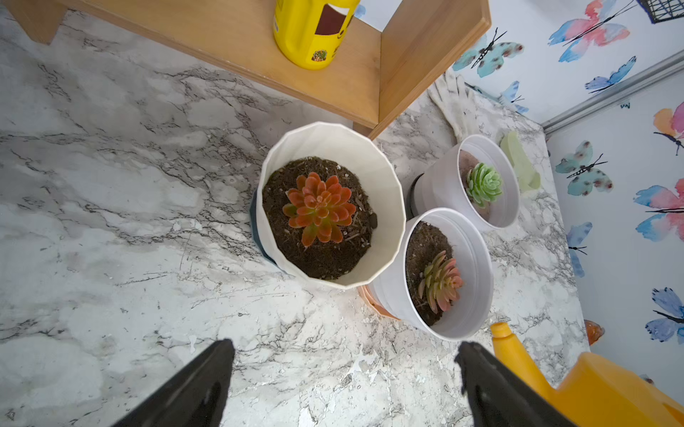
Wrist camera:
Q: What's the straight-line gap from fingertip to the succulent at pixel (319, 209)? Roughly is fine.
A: 13 centimeters
